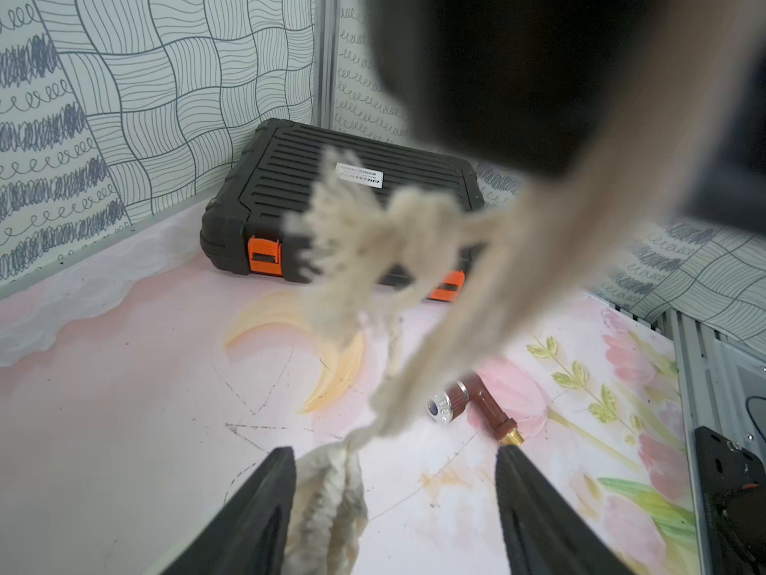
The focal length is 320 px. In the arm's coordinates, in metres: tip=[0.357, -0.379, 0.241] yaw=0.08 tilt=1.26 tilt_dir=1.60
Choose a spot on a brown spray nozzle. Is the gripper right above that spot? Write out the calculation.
Brown spray nozzle: pixel (447, 404)
Where the gripper would land: (395, 462)
Error right in the picture: about 0.083 m
Error up in the picture: about 0.114 m
Picture right, in the arm's axes = (cos(yaw), sin(yaw)) = (cos(0.08), sin(0.08)) = (0.997, 0.080)
Picture up, in the arm's axes = (-sin(yaw), cos(yaw)) = (-0.080, 0.997)
Move = error right * picture right + error up * picture up = 0.083 * (0.997, 0.080) + 0.114 * (-0.080, 0.997) = (0.074, 0.120) m
New position = tip + move = (0.357, -0.379) + (0.074, 0.120) = (0.431, -0.259) m
Length of the move = sqrt(0.074^2 + 0.120^2) = 0.141 m
Lined up (within 0.02 m)? 0.141 >= 0.02, so no
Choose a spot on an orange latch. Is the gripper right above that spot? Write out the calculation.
Orange latch: pixel (265, 262)
Where the gripper would land: (395, 462)
Error right in the picture: about -0.128 m
Error up in the picture: about 0.254 m
Picture right, in the arm's axes = (cos(yaw), sin(yaw)) = (cos(0.08), sin(0.08)) = (0.997, 0.080)
Picture up, in the arm's axes = (-sin(yaw), cos(yaw)) = (-0.080, 0.997)
Move = error right * picture right + error up * picture up = -0.128 * (0.997, 0.080) + 0.254 * (-0.080, 0.997) = (-0.148, 0.243) m
New position = tip + move = (0.357, -0.379) + (-0.148, 0.243) = (0.209, -0.136) m
Length of the move = sqrt((-0.148)^2 + 0.243^2) = 0.285 m
Lined up (within 0.02 m)? 0.285 >= 0.02, so no
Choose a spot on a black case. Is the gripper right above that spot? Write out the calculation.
Black case: pixel (272, 176)
Where the gripper would land: (395, 462)
Error right in the picture: about -0.143 m
Error up in the picture: about 0.360 m
Picture right, in the arm's axes = (cos(yaw), sin(yaw)) = (cos(0.08), sin(0.08)) = (0.997, 0.080)
Picture up, in the arm's axes = (-sin(yaw), cos(yaw)) = (-0.080, 0.997)
Move = error right * picture right + error up * picture up = -0.143 * (0.997, 0.080) + 0.360 * (-0.080, 0.997) = (-0.171, 0.347) m
New position = tip + move = (0.357, -0.379) + (-0.171, 0.347) = (0.186, -0.032) m
Length of the move = sqrt((-0.171)^2 + 0.347^2) = 0.387 m
Lined up (within 0.02 m)? 0.387 >= 0.02, so no
